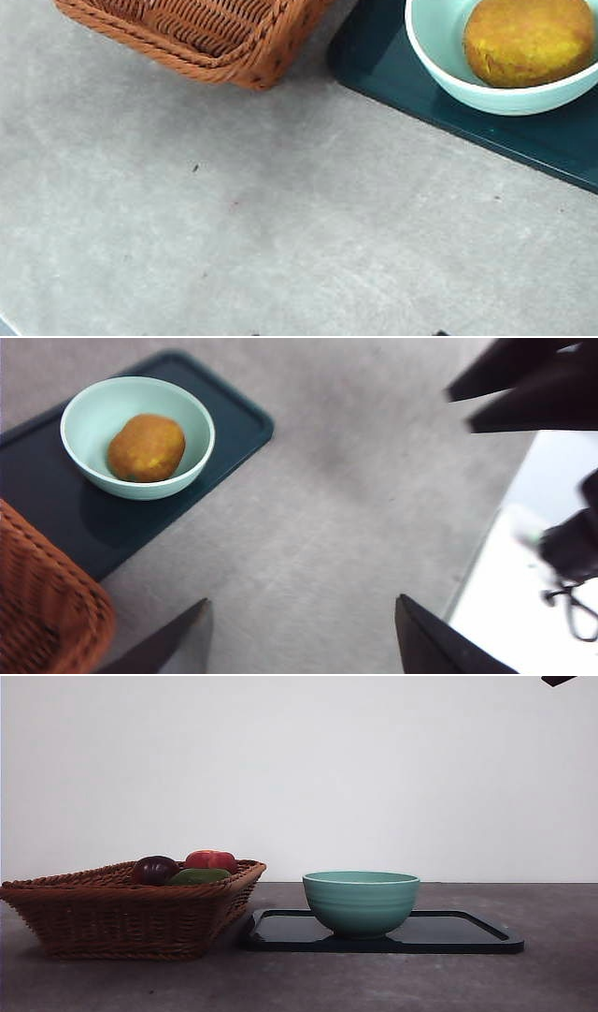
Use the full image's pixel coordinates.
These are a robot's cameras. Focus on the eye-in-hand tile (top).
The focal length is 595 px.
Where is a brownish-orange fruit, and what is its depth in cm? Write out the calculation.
Position in the image: (528, 35)
Edges: (464, 37), (594, 37)
Size in the image = 594 - 464 = 130 px
Actual size ≈ 6.7 cm
Distance = focal length · actual size / size in the image = 595 · 6.7 / 130 = 30.7 cm
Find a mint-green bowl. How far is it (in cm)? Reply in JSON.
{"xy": [442, 40], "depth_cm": 34.7}
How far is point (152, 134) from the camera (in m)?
0.422
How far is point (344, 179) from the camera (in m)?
0.366
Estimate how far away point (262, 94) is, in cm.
40.9
